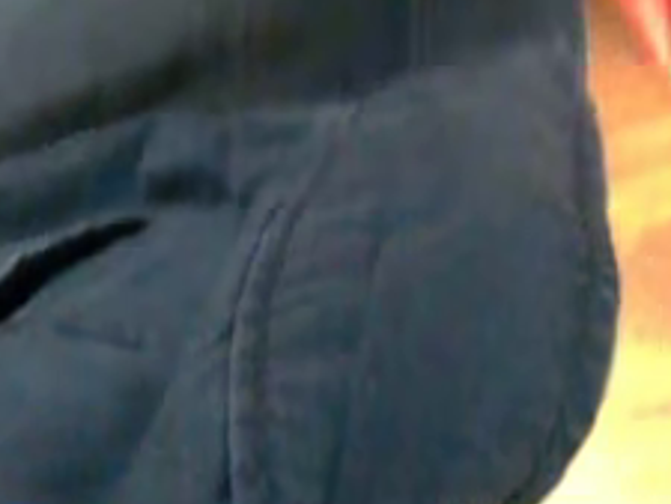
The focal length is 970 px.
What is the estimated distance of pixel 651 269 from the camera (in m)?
0.292

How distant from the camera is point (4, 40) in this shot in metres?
0.298

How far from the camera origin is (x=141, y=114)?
0.290 metres

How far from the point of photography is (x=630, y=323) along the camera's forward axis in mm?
292

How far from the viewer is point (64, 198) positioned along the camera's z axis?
0.278 meters

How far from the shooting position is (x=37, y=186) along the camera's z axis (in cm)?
28.3

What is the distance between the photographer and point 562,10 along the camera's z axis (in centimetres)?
28.2

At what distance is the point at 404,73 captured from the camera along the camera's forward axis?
0.281 metres

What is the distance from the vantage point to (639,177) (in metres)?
0.293
